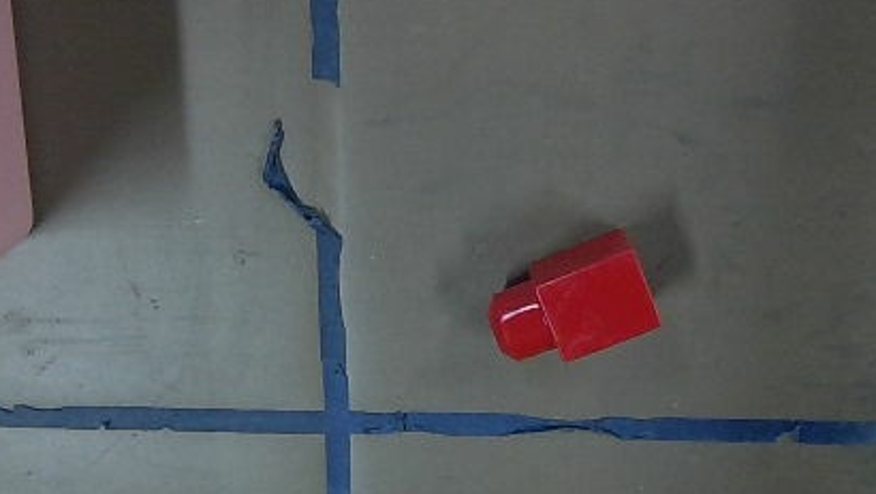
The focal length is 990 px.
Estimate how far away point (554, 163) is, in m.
0.364
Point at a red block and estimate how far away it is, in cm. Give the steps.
Pixel: (584, 302)
Edges: (494, 335), (643, 276)
Size in pixels = sqrt((643 - 494)^2 + (335 - 276)^2) = 160 px
Physical size ≈ 5.6 cm
Distance = focal length * physical size / size in pixels = 990 * 5.6 / 160 = 34.6 cm
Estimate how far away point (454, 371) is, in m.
0.388
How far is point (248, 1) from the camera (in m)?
0.353
